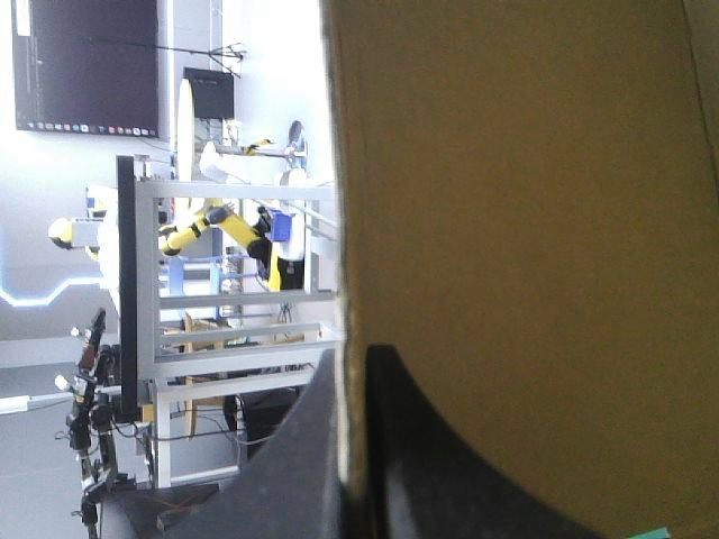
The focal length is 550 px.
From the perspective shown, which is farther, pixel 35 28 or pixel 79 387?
pixel 35 28

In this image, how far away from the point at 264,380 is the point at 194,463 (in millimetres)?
843

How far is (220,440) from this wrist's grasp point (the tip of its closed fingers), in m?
2.928

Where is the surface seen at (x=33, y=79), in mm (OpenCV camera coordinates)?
(-2993, -1516, 5219)

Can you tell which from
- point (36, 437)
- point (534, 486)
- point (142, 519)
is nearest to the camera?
point (534, 486)

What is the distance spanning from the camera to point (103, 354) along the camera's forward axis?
81.98 inches

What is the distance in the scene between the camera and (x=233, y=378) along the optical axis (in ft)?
7.006

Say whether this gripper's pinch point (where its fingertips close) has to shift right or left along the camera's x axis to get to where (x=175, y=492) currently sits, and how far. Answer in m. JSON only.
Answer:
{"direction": "left", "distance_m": 0.628}

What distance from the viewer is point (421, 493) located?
0.067 meters

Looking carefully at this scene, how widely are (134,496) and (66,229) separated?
1499 mm

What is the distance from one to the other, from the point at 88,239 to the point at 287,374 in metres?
1.291

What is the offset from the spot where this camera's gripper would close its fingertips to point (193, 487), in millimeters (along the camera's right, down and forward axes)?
(-570, 836, 1854)

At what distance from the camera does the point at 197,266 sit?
5267mm

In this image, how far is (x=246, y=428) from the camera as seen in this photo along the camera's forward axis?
2460 millimetres

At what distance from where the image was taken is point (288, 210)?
8.488 feet

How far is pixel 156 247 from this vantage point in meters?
1.751

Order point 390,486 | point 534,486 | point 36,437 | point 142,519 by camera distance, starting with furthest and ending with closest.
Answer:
point 36,437 → point 142,519 → point 534,486 → point 390,486

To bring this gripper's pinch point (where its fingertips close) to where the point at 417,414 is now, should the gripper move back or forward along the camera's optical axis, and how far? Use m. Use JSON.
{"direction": "back", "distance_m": 0.033}

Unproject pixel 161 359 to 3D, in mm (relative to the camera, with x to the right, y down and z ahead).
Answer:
(-637, 388, 1833)

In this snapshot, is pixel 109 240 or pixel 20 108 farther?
pixel 20 108

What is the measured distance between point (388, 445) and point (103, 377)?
213.1cm

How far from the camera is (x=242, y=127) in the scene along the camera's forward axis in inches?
223.79

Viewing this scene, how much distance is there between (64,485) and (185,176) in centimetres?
248.8

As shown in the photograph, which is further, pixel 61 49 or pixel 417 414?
pixel 61 49

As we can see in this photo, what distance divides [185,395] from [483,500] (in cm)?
206.9

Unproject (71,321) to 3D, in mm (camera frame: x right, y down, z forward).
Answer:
(-2879, 811, 5686)

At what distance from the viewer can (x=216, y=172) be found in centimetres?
245.5
